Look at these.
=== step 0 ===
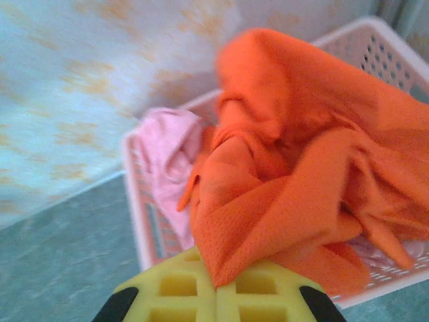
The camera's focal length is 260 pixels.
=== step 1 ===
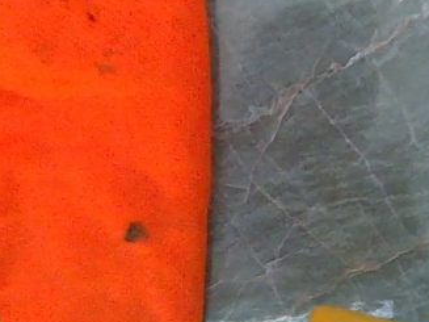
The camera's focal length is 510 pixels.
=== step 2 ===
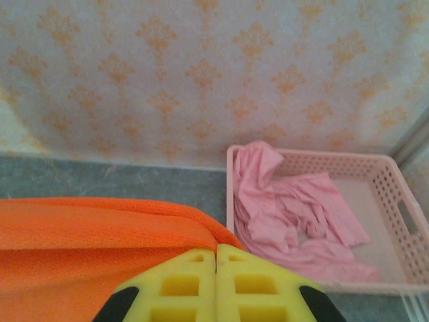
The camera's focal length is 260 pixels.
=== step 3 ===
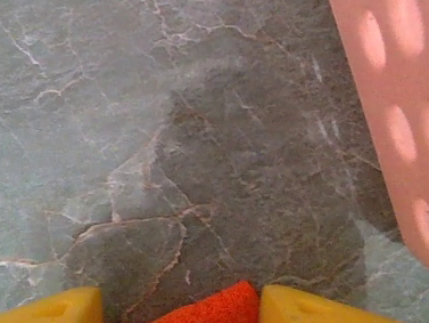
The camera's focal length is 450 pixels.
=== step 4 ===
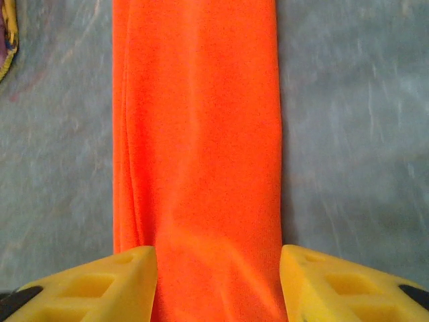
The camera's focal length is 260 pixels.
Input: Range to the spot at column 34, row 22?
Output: That's 41.0 centimeters.
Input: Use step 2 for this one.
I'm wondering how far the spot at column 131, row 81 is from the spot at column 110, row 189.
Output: Roughly 22.7 centimeters in a straight line.
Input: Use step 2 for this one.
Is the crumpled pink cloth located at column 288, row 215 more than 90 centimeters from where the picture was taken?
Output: nope
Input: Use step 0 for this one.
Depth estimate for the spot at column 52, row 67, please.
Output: 25.6 centimeters from the camera.
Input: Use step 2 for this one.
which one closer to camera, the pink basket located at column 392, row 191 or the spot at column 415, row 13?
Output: That would be the spot at column 415, row 13.
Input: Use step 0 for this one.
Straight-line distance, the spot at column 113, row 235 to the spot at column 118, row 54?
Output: I get 25.3 centimeters.
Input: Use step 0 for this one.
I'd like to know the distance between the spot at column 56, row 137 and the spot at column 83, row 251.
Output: Around 17.3 centimeters.
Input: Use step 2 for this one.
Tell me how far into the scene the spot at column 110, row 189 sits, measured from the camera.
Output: The camera is 53.7 centimeters from the spot at column 110, row 189.
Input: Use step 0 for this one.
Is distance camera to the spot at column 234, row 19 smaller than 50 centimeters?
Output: yep
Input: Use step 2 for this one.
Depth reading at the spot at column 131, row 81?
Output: It's 44.2 centimeters away.
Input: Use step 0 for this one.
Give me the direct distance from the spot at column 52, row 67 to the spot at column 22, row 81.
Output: Close to 3.4 centimeters.
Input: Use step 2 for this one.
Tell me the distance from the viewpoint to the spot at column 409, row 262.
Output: Approximately 45.2 centimeters.
